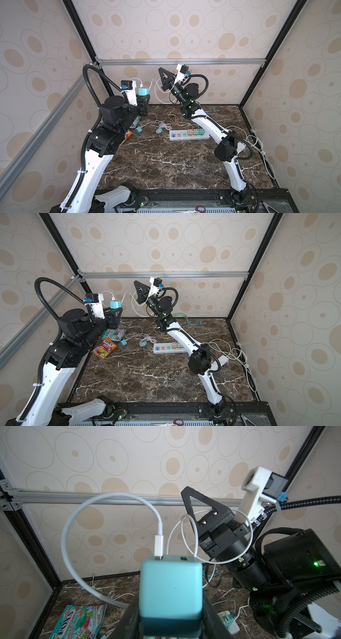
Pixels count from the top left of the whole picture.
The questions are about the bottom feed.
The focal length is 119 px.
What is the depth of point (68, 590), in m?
0.574
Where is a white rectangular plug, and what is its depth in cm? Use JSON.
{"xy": [158, 545], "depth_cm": 8.0}
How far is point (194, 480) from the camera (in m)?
0.538
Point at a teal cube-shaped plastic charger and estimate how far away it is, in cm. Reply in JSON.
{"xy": [170, 587], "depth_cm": 7.3}
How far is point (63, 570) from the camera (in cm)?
60.1
